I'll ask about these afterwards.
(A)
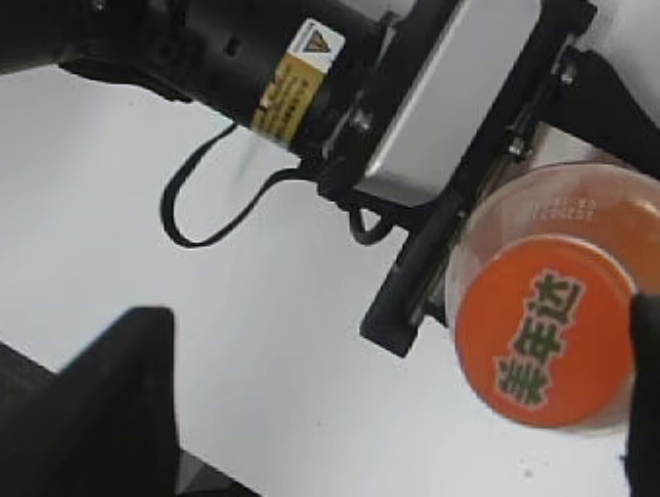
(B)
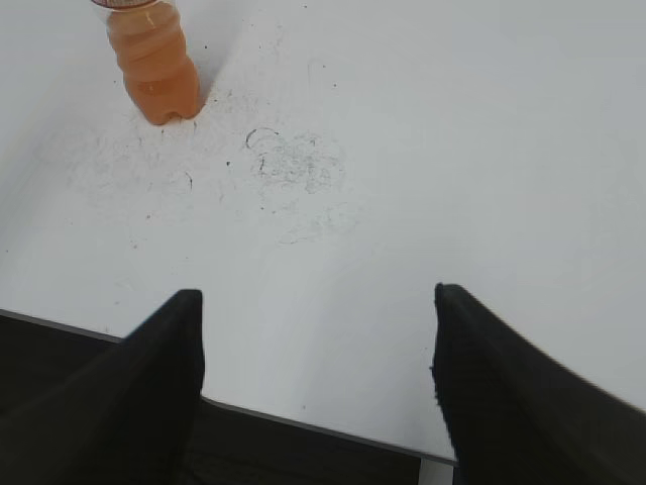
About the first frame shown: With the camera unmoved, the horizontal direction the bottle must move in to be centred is left.
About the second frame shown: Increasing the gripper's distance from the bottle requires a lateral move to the right.
